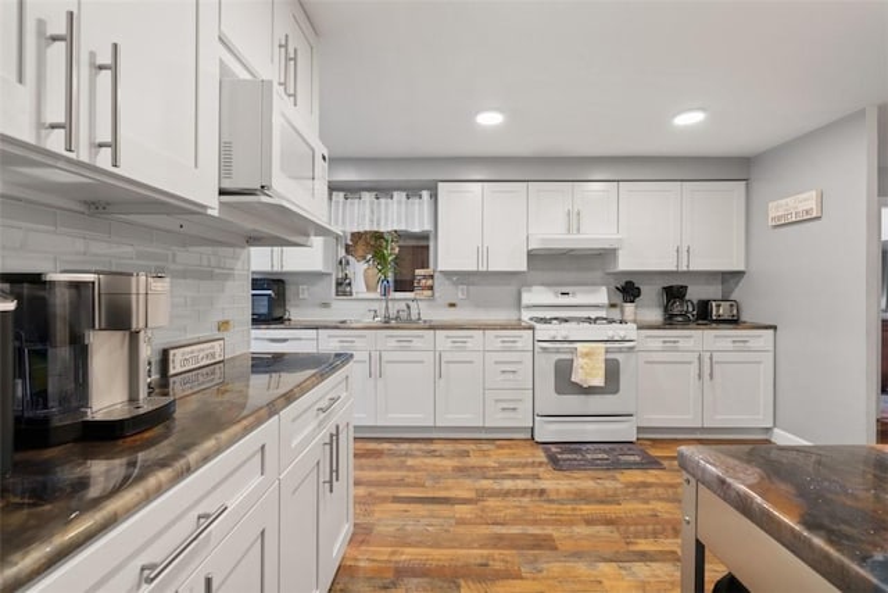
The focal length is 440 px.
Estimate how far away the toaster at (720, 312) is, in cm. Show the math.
Opposite edges: (696, 311), (739, 311)
Real size ≈ 38.4 cm
Size in the image = 739 - 696 = 43 px
Distance from the camera = focal length × real size / size in the image = 440 × 38.4 / 43 = 392.9 cm
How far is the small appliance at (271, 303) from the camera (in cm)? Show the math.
Opposite edges: (269, 277), (269, 323)
Real size ≈ 38.5 cm
Size in the image = 323 - 277 = 46 px
Distance from the camera = focal length × real size / size in the image = 440 × 38.5 / 46 = 368.3 cm
